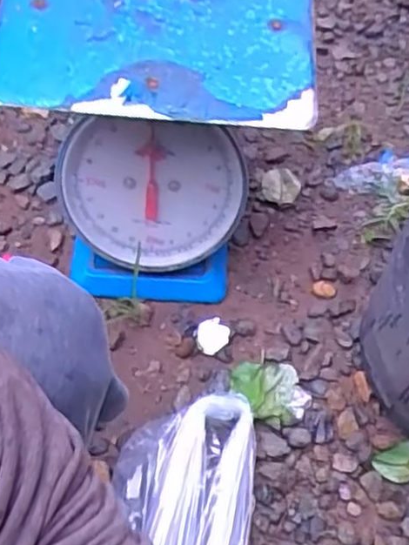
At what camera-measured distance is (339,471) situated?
27.35 inches

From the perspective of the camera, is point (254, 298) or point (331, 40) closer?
point (254, 298)

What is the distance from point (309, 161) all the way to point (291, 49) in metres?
0.290

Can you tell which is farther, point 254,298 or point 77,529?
point 254,298

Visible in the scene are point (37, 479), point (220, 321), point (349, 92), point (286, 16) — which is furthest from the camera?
point (349, 92)

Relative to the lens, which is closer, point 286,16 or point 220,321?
point 286,16

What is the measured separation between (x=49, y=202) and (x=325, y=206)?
379 millimetres

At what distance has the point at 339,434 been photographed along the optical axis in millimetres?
712

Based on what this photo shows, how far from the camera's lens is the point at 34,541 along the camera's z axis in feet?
0.872

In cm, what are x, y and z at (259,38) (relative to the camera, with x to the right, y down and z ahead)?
(5.5, -23.3, 64.1)

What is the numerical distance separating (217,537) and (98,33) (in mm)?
513

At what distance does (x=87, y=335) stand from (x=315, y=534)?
434mm

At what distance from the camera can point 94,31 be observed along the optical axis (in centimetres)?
62.8

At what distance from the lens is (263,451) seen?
70.3 centimetres

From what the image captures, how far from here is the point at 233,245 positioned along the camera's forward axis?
0.845 m

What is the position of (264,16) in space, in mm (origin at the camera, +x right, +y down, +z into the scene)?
(61, -263, 664)

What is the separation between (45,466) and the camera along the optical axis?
0.280 m

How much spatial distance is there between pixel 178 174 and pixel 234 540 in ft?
1.308

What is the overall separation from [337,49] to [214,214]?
43.3 centimetres

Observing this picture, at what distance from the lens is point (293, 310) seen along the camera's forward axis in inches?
31.64

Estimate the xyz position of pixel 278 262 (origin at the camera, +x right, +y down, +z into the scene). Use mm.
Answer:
(98, -13, 836)

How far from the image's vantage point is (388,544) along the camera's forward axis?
0.660 meters

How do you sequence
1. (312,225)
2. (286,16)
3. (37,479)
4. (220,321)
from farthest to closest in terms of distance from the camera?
(312,225), (220,321), (286,16), (37,479)
